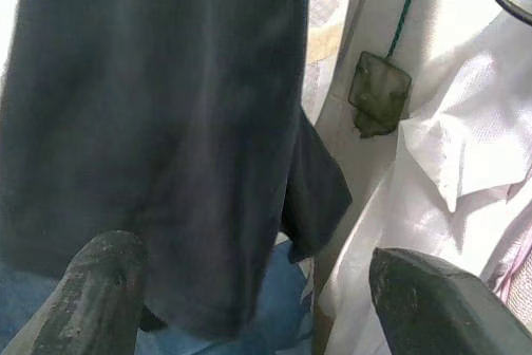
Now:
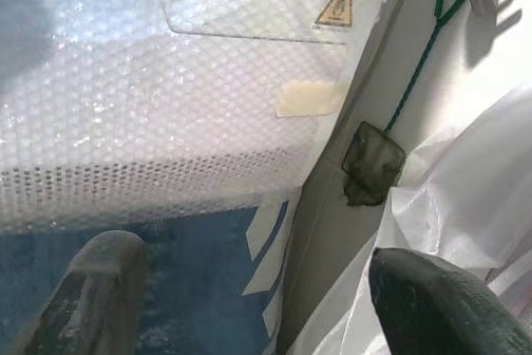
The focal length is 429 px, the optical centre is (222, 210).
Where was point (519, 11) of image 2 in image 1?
out of view
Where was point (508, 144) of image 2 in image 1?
[513, 56]
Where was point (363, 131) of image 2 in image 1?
[365, 61]
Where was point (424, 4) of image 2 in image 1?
out of view
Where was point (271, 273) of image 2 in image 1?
hidden
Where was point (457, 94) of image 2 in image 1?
[456, 8]
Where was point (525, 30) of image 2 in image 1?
out of view
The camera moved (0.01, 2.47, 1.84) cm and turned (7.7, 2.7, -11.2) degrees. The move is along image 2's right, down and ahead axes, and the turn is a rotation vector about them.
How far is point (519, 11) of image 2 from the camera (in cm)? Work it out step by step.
Match in image 1: out of view, so can't triangulate
Depth ≈ 39.9 cm
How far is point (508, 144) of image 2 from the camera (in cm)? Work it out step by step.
Match in image 1: (513, 56)
Lens distortion: small
Without the rotation = (513, 56) rotated by (-7.7, -2.7, 11.2) degrees = (494, 175)
Shift in y = 175 - 144 = 31 px
Pixels from centre = 175 - 210 = -35 px
Depth = (focal length · move down - pixels from centre · move ahead) / shift = (429 · 2.47 - (-35) · 1.84) / 31 = (1059.63 - (-64.4)) / 31 = 1124.03 / 31 = 36.3 cm
